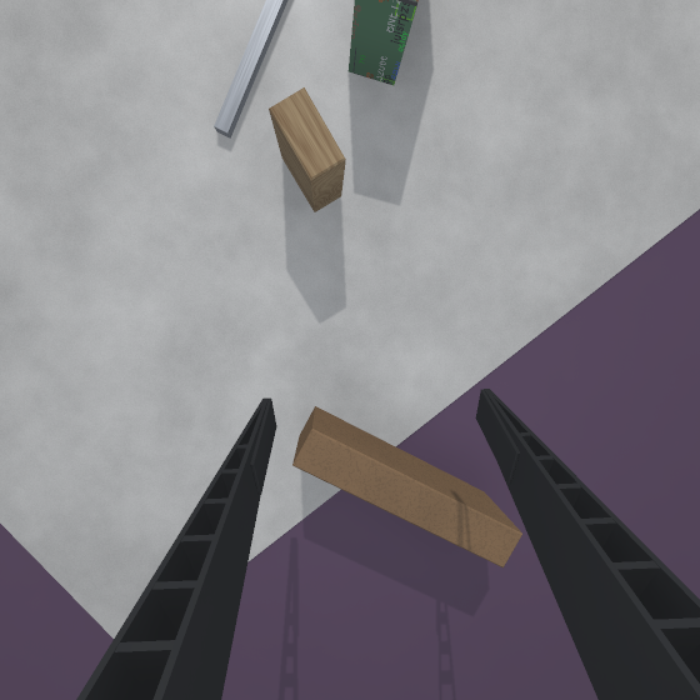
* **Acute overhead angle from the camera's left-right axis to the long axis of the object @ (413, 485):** 28°
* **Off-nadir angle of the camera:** 6°
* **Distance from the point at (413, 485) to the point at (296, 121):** 18.3 centimeters
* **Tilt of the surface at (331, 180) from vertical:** 0°
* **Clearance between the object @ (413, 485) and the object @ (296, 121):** 11.8 centimeters
